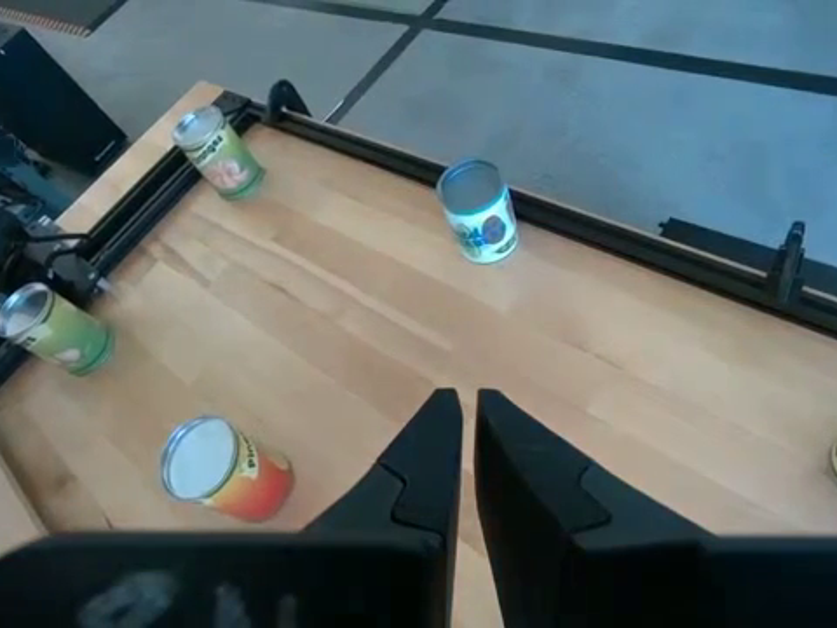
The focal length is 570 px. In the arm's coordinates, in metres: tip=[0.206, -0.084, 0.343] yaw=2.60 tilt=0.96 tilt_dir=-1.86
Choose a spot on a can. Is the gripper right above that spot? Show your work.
Can: pixel (475, 194)
Where the gripper would land: (603, 590)
Gap right in the picture ≈ -0.056 m
Gap up in the picture ≈ 0.321 m
Picture right, in the arm's axes = (cos(yaw), sin(yaw)) = (cos(2.60), sin(2.60)) = (-0.857, 0.516)
Picture up, in the arm's axes = (-sin(yaw), cos(yaw)) = (-0.516, -0.857)
Move = gap right · picture right + gap up · picture up = -0.056 · (-0.857, 0.516) + 0.321 · (-0.516, -0.857) = (-0.118, -0.304) m
New position = tip + move = (0.206, -0.084) + (-0.118, -0.304) = (0.088, -0.388) m
Distance to move = √((-0.118)² + (-0.304)²) = 0.326 m
Lined up (within 0.02 m)? 0.326 ≥ 0.02, so no
